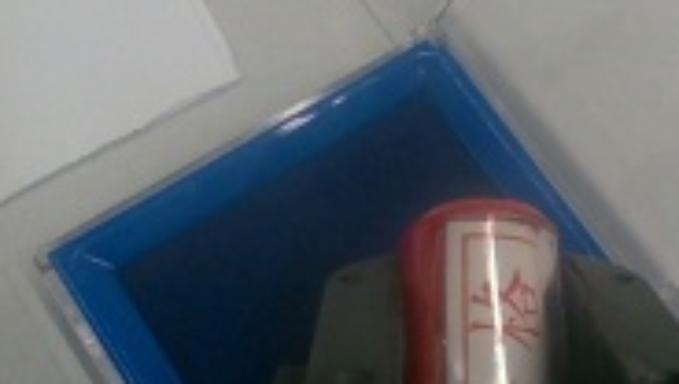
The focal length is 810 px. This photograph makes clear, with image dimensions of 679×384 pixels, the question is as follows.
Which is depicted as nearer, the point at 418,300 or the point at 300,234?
the point at 418,300

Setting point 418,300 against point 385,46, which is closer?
point 418,300

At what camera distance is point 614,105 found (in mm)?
174

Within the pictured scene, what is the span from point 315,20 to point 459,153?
1.95 inches

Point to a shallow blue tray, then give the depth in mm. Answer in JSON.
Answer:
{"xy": [182, 297], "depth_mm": 138}

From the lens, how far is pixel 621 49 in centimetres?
17.9

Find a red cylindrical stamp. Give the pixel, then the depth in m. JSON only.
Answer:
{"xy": [481, 382], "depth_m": 0.089}

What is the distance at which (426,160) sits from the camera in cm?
15.0

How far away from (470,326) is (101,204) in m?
0.093

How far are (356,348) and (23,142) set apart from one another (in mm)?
106

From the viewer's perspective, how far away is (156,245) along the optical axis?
0.463ft

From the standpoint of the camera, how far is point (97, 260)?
139 mm

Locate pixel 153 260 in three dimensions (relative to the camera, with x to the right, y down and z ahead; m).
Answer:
(-0.032, 0.012, 0.140)

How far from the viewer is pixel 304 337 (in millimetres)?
136

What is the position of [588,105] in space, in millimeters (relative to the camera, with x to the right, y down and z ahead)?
(54, -19, 173)

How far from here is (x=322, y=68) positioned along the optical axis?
17.5 centimetres

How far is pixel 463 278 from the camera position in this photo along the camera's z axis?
0.313 feet
